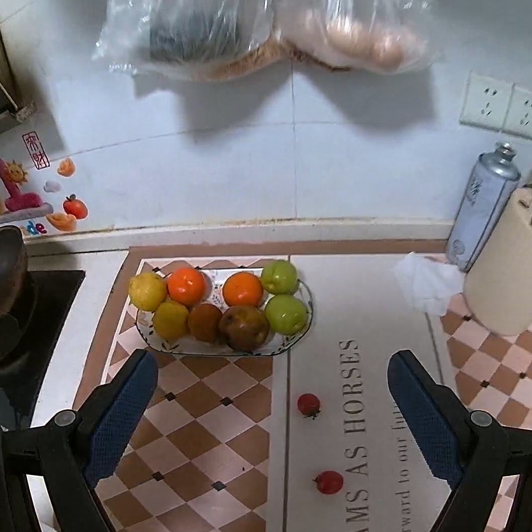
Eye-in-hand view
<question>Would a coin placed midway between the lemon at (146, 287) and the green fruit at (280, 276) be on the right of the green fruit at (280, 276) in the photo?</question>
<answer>No</answer>
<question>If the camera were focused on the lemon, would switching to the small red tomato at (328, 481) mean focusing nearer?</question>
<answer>Yes</answer>
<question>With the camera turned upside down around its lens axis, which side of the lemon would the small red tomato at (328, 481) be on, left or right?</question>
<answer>Left</answer>
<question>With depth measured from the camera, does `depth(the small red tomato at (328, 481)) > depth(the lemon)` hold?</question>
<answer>No</answer>
